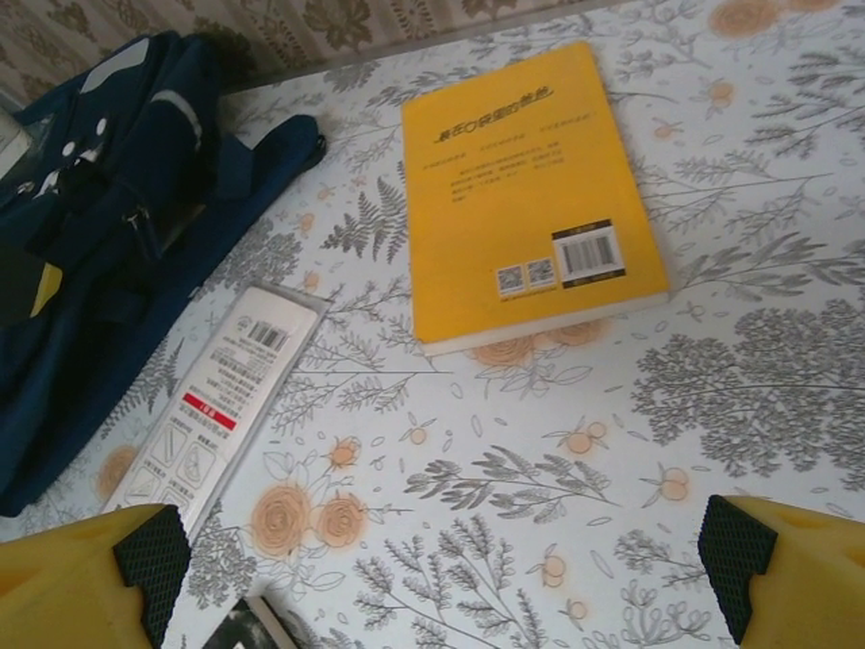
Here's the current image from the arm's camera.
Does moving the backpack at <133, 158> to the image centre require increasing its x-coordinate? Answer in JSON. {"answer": "yes"}
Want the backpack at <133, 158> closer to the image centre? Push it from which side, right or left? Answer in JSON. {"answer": "left"}
